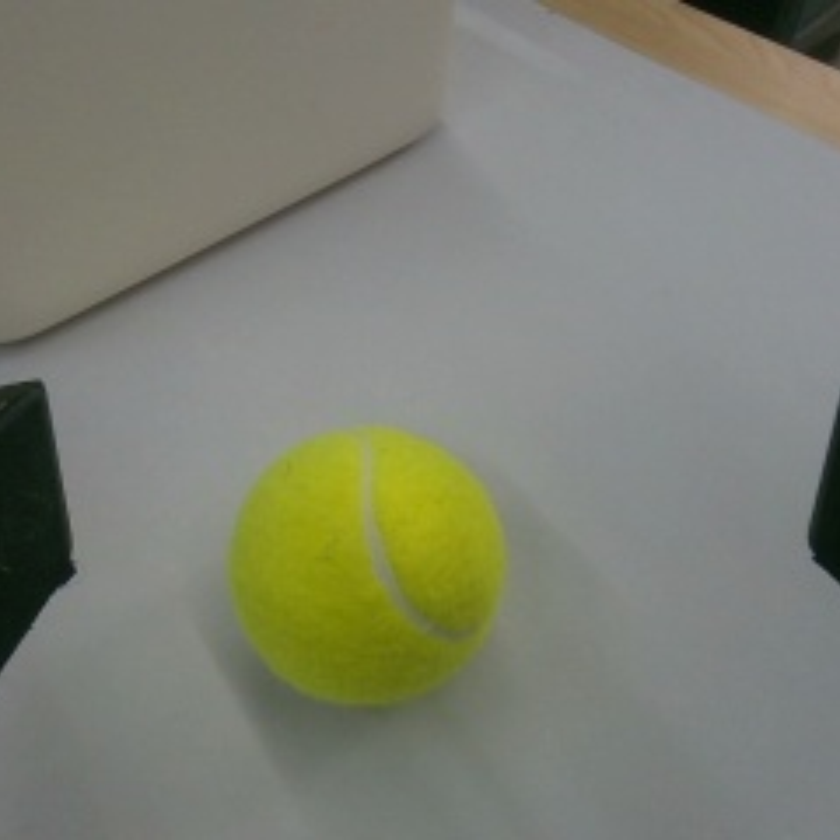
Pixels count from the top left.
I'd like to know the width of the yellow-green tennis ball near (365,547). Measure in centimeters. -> 6.1 centimeters
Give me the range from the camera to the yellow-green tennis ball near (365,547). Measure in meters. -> 0.157 meters
